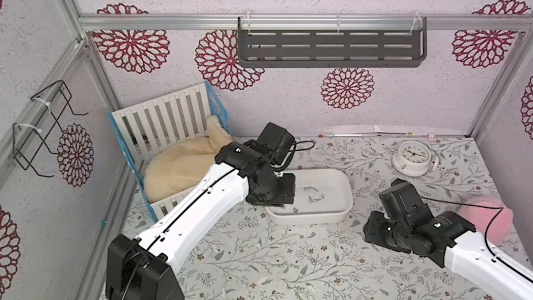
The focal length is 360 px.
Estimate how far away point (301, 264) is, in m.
0.948
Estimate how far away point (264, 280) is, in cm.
92.1
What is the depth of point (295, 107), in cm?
120.3
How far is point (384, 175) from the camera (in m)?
1.140
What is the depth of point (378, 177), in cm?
112.8
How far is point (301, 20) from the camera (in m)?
0.938
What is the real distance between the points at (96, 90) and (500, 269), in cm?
109.8
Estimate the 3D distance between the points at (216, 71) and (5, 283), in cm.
73.2
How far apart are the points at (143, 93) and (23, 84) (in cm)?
37.0
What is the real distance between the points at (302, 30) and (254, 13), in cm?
13.3
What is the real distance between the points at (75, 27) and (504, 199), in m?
1.269
